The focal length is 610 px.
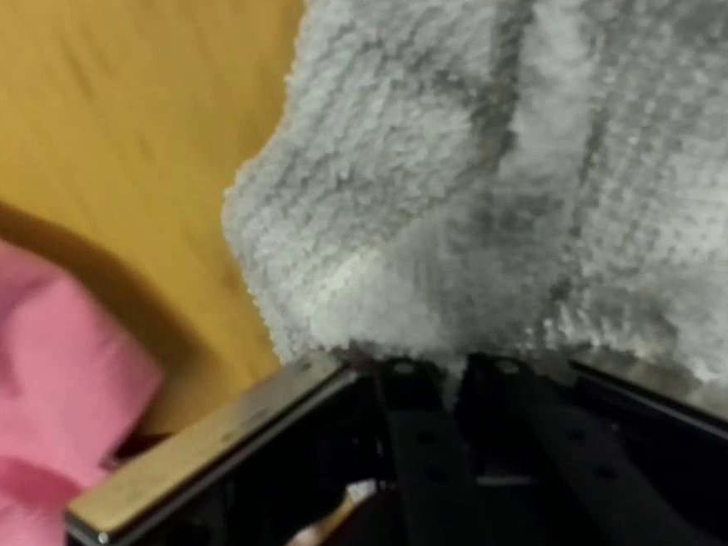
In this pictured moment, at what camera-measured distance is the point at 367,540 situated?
0.082 m

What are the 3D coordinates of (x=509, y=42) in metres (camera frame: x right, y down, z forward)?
(0.030, -0.049, 0.132)

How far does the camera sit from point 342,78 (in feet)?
0.434

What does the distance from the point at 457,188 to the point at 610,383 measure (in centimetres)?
5.2

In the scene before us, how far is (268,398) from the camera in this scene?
0.114 m

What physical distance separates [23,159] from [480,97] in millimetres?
119

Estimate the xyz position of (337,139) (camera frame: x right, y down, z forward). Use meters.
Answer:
(-0.006, -0.030, 0.136)

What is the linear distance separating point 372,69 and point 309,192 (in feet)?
0.099

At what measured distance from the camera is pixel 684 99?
5.33 inches

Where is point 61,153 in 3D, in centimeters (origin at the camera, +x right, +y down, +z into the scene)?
(-8.0, -3.2, 15.7)

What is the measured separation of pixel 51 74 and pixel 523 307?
12.6cm

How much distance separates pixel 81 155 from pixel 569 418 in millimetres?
133

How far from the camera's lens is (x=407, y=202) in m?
0.141

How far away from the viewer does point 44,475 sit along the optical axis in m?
0.188

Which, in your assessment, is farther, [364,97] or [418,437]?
[364,97]

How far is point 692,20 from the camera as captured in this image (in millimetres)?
131

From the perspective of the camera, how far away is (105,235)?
16.9cm

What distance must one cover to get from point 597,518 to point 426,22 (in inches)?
3.87

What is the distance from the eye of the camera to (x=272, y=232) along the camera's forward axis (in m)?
0.144

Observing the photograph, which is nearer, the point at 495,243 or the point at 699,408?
the point at 699,408
